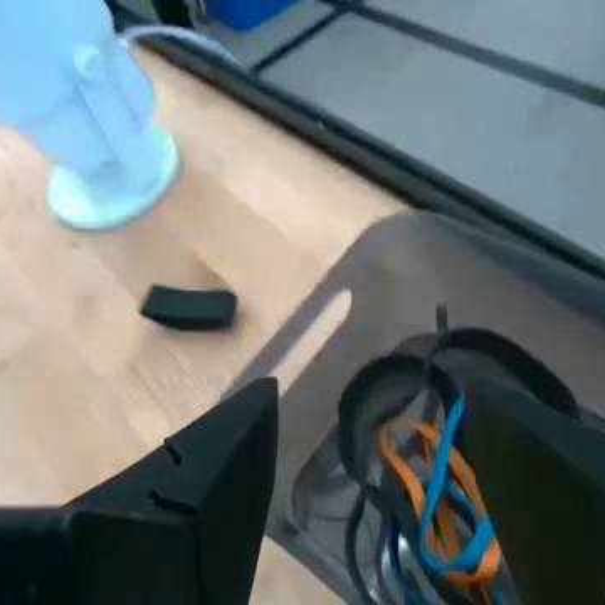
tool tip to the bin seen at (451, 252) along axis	13 centimeters
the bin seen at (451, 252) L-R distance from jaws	Right: 5 centimeters
